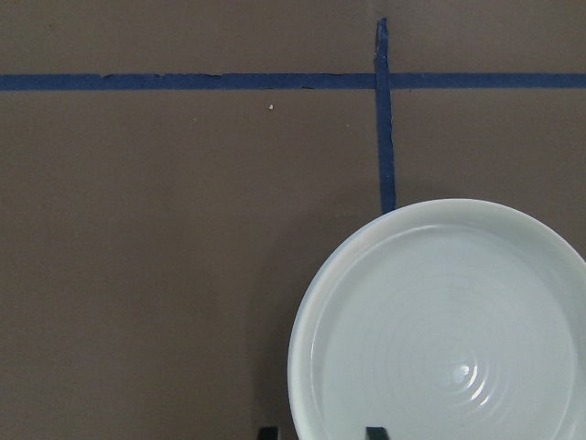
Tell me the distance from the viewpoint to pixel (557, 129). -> 27.4cm
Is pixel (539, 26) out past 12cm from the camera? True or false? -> true
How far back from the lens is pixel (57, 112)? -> 25.3cm
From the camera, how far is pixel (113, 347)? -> 24.6cm
